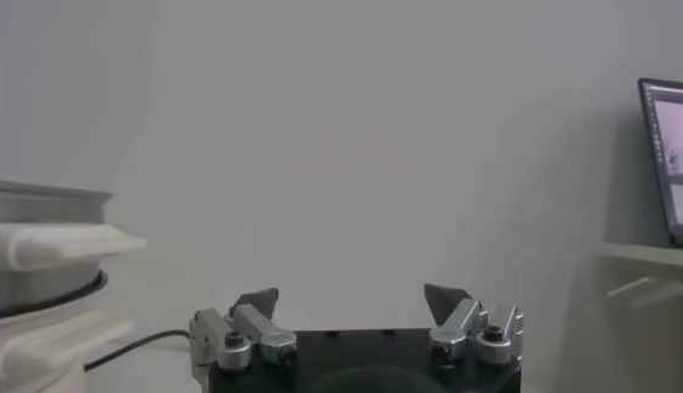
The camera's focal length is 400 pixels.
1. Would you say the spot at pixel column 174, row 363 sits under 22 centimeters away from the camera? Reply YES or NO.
NO
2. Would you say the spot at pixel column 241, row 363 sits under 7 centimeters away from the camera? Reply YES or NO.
NO
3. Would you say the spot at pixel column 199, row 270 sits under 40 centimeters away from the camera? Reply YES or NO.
NO
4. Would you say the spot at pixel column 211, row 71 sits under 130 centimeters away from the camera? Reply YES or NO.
YES
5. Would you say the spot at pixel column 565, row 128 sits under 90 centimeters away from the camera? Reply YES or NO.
YES
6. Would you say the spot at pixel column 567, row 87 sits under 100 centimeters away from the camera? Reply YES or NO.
YES
